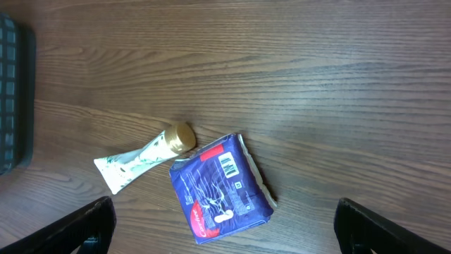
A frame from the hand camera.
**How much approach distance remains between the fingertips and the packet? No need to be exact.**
18 cm in the pointing direction.

